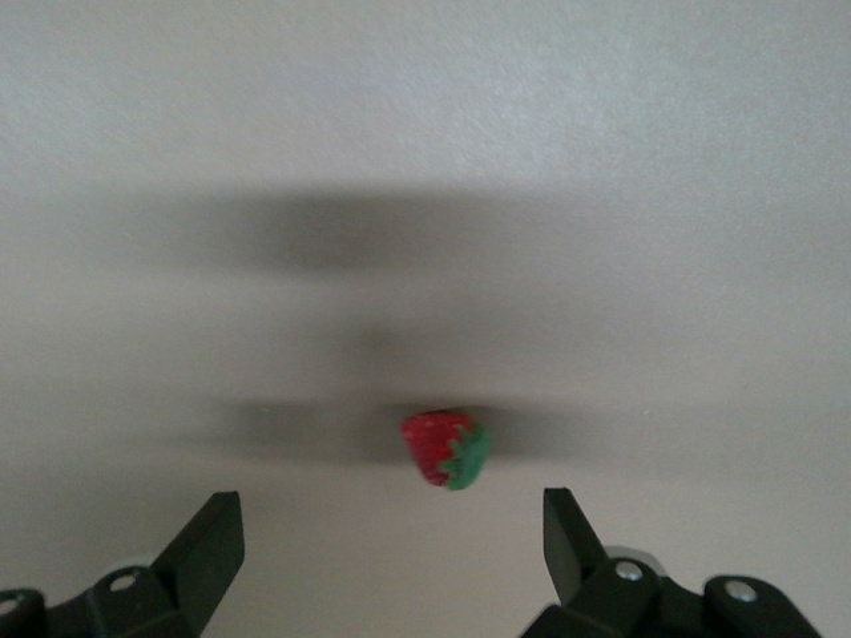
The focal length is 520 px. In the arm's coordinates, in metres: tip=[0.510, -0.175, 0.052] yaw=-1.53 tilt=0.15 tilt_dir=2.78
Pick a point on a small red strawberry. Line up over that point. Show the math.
Small red strawberry: pixel (447, 444)
Going straight down, the gripper lands at: (409, 431)
Offset right in the image ≈ 0.016 m
Offset up in the image ≈ -0.002 m
Image right, in the arm's axes = (cos(yaw), sin(yaw)) = (cos(-1.53), sin(-1.53)) = (0.041, -0.999)
Image up, in the arm's axes = (-sin(yaw), cos(yaw)) = (0.999, 0.041)
Move = offset right × image right + offset up × image up = 0.016 × (0.041, -0.999) + (-0.002) × (0.999, 0.041) = (-0.001, -0.016) m
New position = tip + move = (0.510, -0.175) + (-0.001, -0.016) = (0.509, -0.191) m
Length of the move = √((-0.001)² + (-0.016)²) = 0.016 m
Lined up before moving (within 0.02 m)? 0.016 < 0.02, so yes
